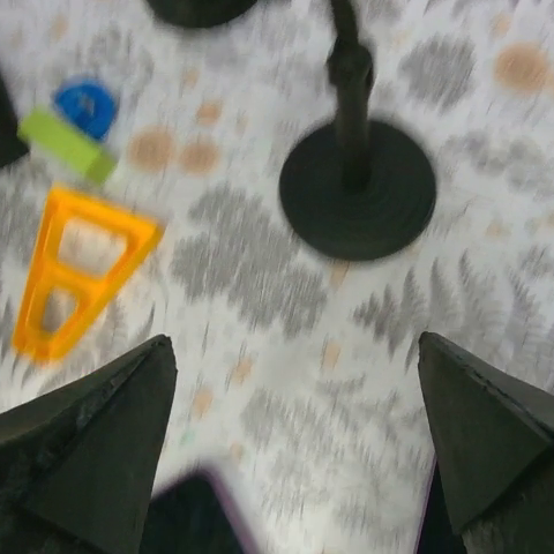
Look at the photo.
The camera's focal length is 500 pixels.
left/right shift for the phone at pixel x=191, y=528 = left 0.069 m
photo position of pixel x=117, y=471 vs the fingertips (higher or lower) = lower
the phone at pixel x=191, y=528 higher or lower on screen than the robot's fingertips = lower
